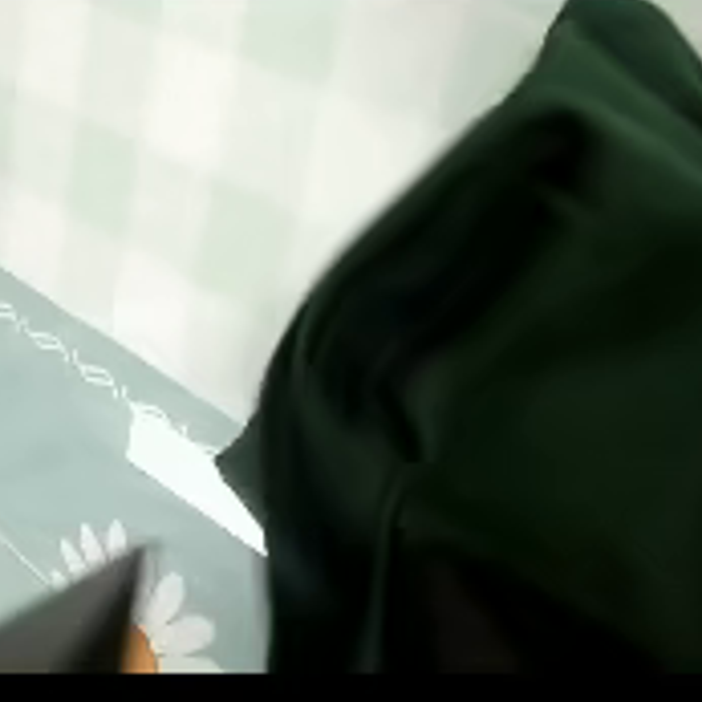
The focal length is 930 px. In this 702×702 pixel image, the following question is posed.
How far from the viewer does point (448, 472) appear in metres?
0.292

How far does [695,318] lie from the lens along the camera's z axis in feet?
0.832

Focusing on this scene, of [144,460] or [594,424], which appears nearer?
[594,424]

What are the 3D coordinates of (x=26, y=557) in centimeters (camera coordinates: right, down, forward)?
(-16.8, 10.7, 46.7)

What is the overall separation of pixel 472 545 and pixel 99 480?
0.650ft

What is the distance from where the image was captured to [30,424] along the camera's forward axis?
44.4 cm

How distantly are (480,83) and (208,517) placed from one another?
0.201 m

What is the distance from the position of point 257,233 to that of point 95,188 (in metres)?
0.093

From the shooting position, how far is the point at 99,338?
0.399 metres

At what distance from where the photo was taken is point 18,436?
45.3cm

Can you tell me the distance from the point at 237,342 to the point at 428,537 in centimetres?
10.5

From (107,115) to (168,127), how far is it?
37mm

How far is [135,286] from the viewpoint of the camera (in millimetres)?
378

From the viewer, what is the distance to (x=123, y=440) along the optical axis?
0.401 m

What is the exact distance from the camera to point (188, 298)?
35.9cm

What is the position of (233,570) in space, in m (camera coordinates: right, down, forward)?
(-0.047, 0.089, 0.370)

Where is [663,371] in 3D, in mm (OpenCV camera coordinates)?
(85, 6, 260)

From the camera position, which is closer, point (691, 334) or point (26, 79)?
point (691, 334)

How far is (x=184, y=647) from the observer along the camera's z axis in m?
0.396
